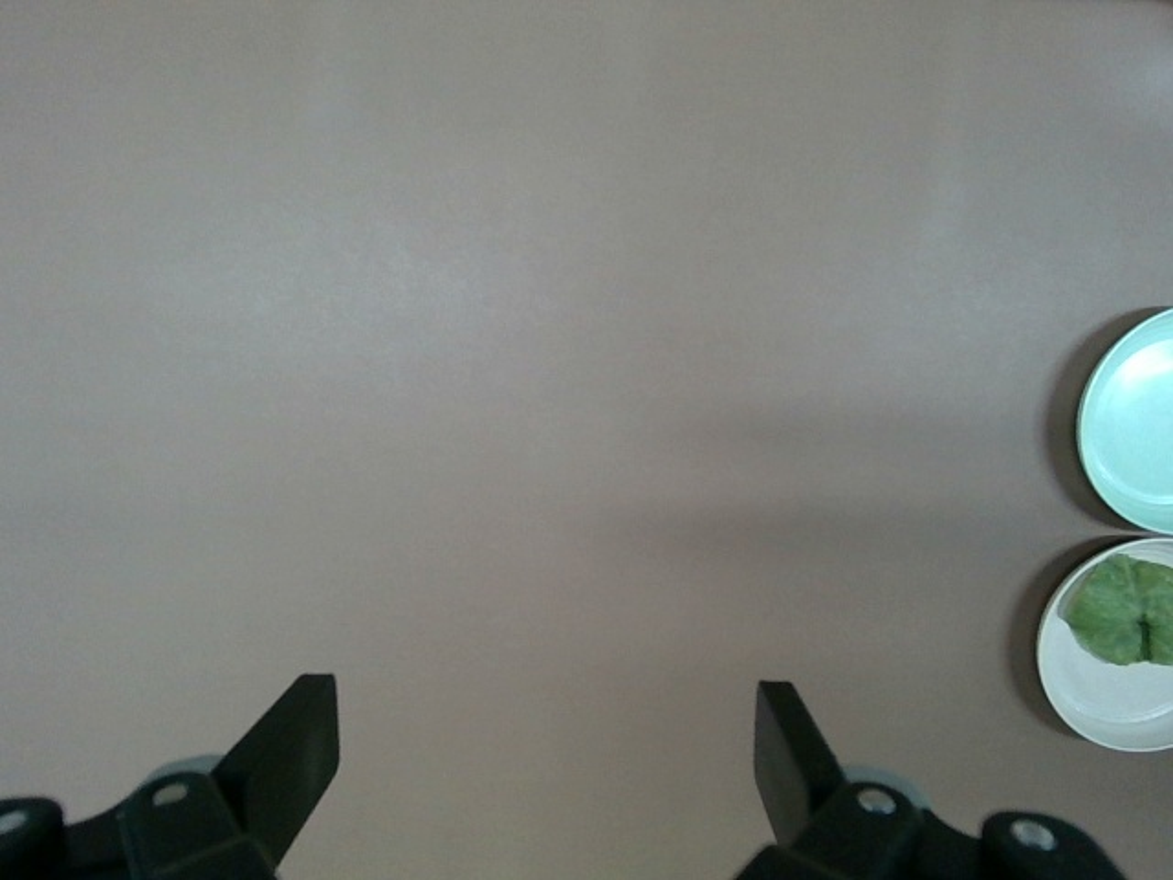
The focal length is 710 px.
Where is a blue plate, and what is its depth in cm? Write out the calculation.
Location: (1126, 411)
Edges: (1125, 336), (1125, 517)
Apparent span = 517 - 336 = 181 px
Actual span ≈ 15.6 cm
Depth = focal length × actual span / apparent span = 710 × 15.6 / 181 = 61.2 cm
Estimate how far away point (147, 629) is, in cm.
63.7
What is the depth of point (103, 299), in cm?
60.0
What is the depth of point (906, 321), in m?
0.610
